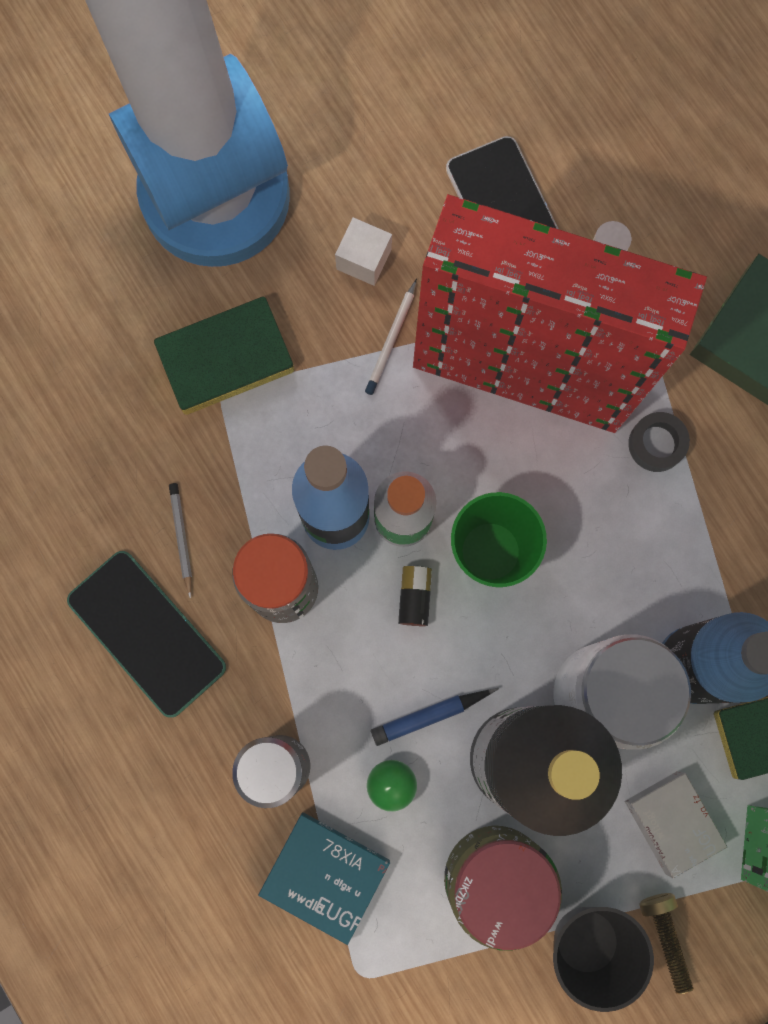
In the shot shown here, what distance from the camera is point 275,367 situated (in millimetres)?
1136

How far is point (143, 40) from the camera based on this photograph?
0.885 meters

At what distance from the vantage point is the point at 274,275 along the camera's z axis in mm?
1175

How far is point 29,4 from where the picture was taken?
1216 millimetres

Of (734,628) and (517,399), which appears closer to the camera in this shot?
(734,628)

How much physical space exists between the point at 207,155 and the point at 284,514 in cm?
31.3

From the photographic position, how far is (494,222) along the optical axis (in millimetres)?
902

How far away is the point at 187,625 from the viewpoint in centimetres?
111.6

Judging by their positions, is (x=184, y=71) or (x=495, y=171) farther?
(x=495, y=171)

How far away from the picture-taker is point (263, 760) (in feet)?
3.196

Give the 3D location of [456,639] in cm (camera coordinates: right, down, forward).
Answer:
(6.3, 11.2, 112.3)

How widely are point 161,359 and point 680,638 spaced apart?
50.8 centimetres

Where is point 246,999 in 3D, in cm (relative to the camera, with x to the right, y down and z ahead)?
(-11.5, 40.8, 107.5)

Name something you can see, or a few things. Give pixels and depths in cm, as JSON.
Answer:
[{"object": "cup", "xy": [602, 958], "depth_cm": 107.7}]

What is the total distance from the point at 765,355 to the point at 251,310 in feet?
1.495

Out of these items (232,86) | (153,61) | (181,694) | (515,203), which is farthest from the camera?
(515,203)

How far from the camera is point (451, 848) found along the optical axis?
1.095m

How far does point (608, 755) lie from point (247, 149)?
0.555 metres
